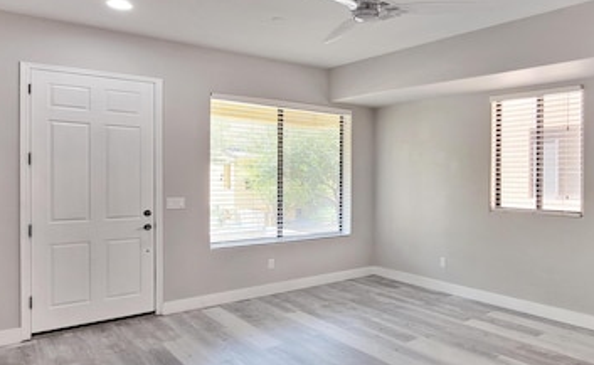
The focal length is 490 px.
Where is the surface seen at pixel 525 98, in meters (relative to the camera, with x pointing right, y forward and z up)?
(2.38, 4.81, 0.88)

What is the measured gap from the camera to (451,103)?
18.5 feet

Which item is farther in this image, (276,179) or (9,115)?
(276,179)

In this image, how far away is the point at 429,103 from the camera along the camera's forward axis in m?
5.95

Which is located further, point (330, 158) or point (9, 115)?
point (330, 158)

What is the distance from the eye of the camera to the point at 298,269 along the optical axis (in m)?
6.17

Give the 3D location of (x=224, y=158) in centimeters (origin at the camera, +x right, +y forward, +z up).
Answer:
(-77, 575, 24)

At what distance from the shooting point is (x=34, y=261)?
465cm

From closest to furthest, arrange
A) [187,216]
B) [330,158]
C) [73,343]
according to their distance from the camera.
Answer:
[73,343]
[187,216]
[330,158]

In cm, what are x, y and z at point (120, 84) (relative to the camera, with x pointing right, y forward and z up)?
(-161, 508, 90)

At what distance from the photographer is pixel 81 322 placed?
4.85 m

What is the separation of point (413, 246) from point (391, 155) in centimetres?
128

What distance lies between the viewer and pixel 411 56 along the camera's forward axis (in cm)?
515

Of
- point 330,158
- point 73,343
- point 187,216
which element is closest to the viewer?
point 73,343

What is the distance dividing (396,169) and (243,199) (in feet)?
6.76

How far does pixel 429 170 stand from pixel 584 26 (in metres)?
2.66

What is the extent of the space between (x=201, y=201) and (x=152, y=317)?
129 centimetres

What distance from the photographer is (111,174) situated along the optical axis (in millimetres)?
5022

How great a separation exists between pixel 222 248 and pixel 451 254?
2.67m

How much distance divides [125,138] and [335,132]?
266cm

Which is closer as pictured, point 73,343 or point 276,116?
point 73,343

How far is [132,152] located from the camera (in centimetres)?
513

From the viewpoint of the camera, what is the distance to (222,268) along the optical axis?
5.62 meters
